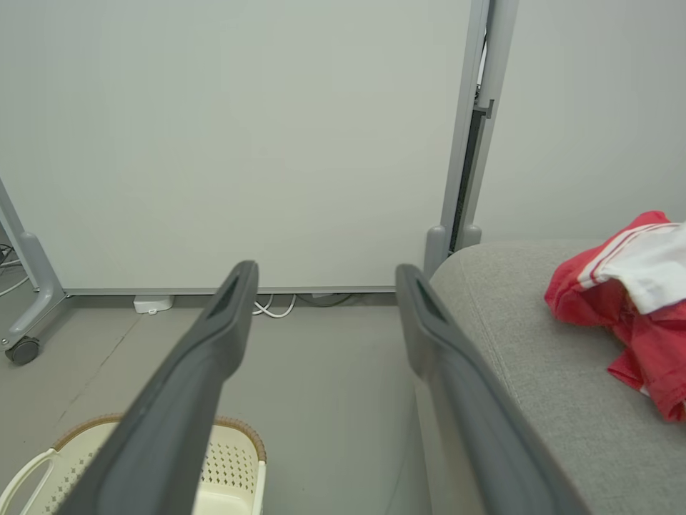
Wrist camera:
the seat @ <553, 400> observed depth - 28 cm.
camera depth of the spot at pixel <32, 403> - 66 cm.
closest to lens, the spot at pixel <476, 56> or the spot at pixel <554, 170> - The spot at pixel <476, 56>.
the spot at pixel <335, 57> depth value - 61 cm.
